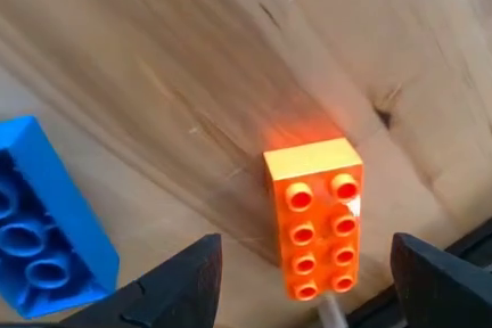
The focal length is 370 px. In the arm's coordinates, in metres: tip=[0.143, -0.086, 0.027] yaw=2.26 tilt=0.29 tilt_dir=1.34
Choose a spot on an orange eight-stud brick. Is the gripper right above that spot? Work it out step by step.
Orange eight-stud brick: at (317, 232)
Spot straight below the gripper: (297, 208)
Error right in the picture ≈ 0.008 m
Error up in the picture ≈ -0.013 m
Picture right, in the arm's axes = (cos(yaw), sin(yaw)) = (cos(2.26), sin(2.26)) = (-0.636, 0.772)
Picture up, in the arm's axes = (-sin(yaw), cos(yaw)) = (-0.772, -0.636)
Move = error right · picture right + error up · picture up = 0.008 · (-0.636, 0.772) + (-0.013) · (-0.772, -0.636) = (0.005, 0.014) m
Goal = tip + move = (0.143, -0.086) + (0.005, 0.014) = (0.148, -0.072) m
Distance to move = √(0.005² + 0.014²) = 0.015 m
Lined up (within 0.02 m)? 0.015 < 0.02, so yes
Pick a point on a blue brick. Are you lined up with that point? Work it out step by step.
Blue brick: at (13, 212)
Spot straight below the gripper: (297, 208)
Error right in the picture ≈ -0.086 m
Error up in the picture ≈ 0.010 m
Picture right, in the arm's axes = (cos(yaw), sin(yaw)) = (cos(2.26), sin(2.26)) = (-0.636, 0.772)
Picture up, in the arm's axes = (-sin(yaw), cos(yaw)) = (-0.772, -0.636)
Move = error right · picture right + error up · picture up = -0.086 · (-0.636, 0.772) + 0.010 · (-0.772, -0.636) = (0.047, -0.073) m
Goal = tip + move = (0.143, -0.086) + (0.047, -0.073) = (0.190, -0.159) m
Distance to move = √(0.047² + (-0.073)²) = 0.087 m
Lined up (within 0.02 m)? 0.087 ≥ 0.02, so no
